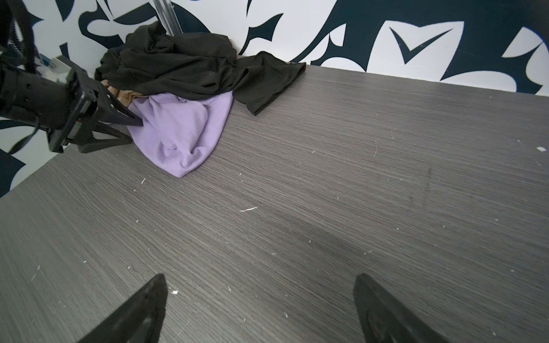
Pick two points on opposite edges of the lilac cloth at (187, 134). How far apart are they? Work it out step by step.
Actual size ~ 15.5 cm
Opposite edges: (131, 136), (220, 134)
Size in pixels = sqrt((220 - 131)**2 + (136 - 134)**2) = 89 px
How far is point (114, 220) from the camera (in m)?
0.28
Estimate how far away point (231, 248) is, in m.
0.23
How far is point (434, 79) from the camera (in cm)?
34.8
